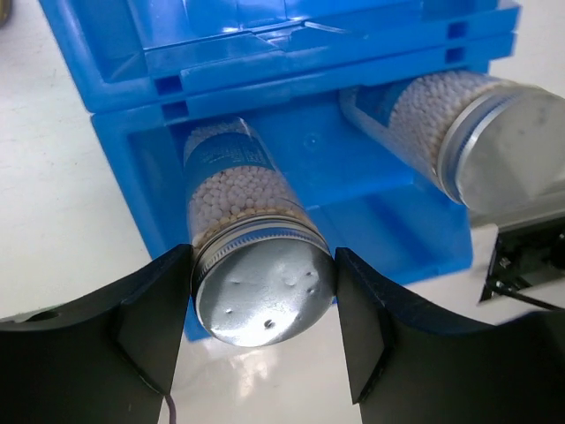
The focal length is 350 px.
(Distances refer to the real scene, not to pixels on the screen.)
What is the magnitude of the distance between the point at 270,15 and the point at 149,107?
0.134m

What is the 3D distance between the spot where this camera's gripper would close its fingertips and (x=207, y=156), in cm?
6.6

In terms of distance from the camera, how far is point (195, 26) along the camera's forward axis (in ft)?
0.760

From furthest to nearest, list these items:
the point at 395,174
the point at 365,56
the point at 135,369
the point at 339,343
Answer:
1. the point at 339,343
2. the point at 395,174
3. the point at 365,56
4. the point at 135,369

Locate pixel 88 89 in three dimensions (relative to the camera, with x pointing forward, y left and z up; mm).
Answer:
(143, 78, 52)

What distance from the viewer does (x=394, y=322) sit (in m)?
0.072

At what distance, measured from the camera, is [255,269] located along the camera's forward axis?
0.409 feet

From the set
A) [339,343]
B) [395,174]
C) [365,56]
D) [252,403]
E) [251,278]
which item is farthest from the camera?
[252,403]

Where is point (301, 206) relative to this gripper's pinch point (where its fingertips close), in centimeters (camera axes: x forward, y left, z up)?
(0.4, -1.7, 2.1)

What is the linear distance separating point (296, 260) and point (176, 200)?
0.309ft

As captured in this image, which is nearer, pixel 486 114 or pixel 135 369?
pixel 135 369

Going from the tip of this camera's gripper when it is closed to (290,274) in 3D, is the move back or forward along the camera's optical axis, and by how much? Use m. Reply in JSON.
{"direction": "back", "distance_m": 0.021}

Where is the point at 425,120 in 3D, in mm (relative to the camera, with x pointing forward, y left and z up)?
(169, -73, 47)

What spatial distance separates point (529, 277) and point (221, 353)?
1.297 ft

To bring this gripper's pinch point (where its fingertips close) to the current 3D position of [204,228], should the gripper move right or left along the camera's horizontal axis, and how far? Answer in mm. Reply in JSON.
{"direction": "left", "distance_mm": 24}

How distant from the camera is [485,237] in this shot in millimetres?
386

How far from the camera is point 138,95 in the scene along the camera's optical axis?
5.82 inches

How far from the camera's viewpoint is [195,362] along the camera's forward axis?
39.9 centimetres

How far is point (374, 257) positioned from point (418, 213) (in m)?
0.067

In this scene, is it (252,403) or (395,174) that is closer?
(395,174)

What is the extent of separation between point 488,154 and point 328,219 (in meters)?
0.168

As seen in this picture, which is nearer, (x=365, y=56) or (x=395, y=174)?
(x=365, y=56)

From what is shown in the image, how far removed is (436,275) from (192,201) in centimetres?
17.7

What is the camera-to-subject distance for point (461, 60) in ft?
0.547

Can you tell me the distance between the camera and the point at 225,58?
15.0cm

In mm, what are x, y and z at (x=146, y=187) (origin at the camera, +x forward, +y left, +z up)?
(170, 64, 14)

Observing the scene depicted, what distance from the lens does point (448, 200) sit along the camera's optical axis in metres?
0.292
